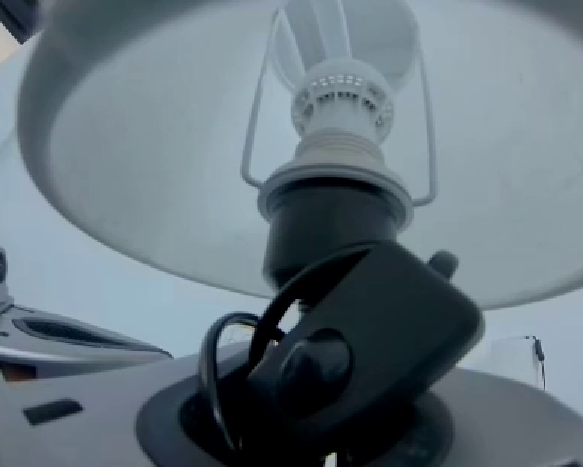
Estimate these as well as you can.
From where this photo was taken, how far away is pixel (98, 247)?
=> 44.7 cm.
From where this photo was taken, how far away is pixel (124, 278)?
=> 51.0 cm.
From where this photo was taken, how far away is pixel (127, 293)?
=> 51.5 cm.
From where this photo was taken, how far away is pixel (135, 287)?
=> 53.9 cm.
From where this photo was taken, how far away is pixel (98, 301)?
=> 44.1 cm.
From where this photo was taken, how far away is pixel (130, 283)?
=> 52.6 cm.
